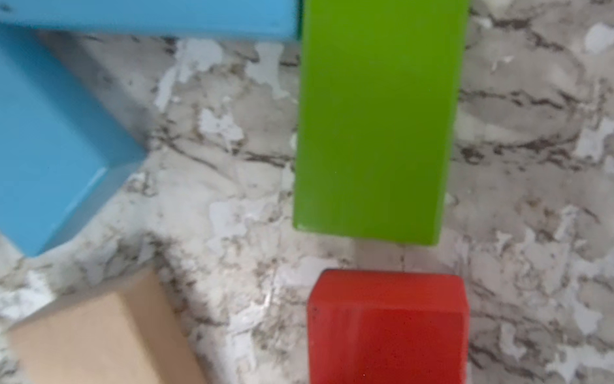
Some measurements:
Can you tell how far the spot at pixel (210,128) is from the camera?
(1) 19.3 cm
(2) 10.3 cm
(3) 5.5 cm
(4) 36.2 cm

2

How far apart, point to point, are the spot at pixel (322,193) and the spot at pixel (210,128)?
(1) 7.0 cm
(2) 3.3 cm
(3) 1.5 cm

2

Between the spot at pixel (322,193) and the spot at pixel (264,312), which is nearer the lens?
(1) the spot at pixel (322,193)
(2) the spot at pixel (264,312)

1

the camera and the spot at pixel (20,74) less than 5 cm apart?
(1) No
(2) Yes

1

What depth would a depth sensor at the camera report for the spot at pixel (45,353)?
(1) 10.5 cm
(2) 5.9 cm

1

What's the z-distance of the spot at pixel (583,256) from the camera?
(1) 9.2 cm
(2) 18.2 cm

1

